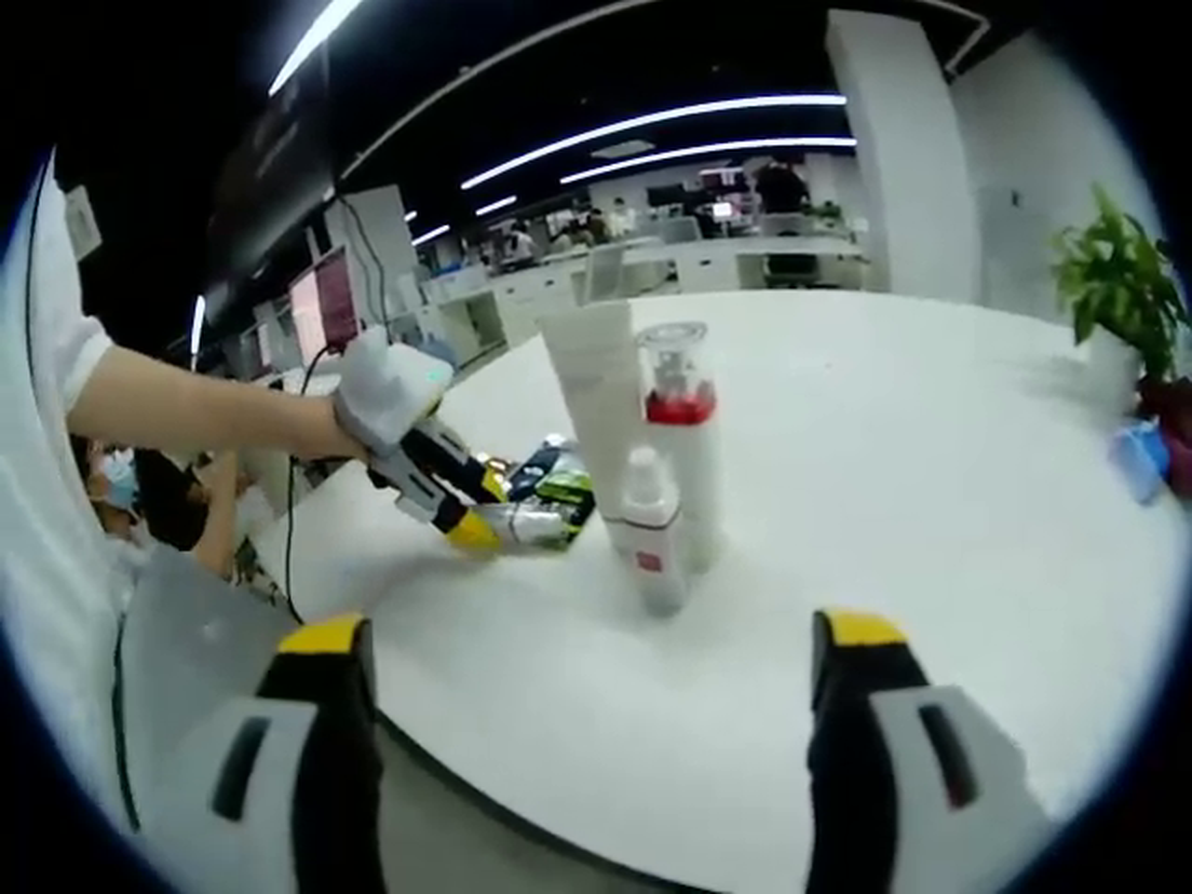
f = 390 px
The real-world width of the white bottle near column 652, row 494 is close to 0.030m.
From the lens, the white bottle near column 652, row 494 is about 0.196m away.
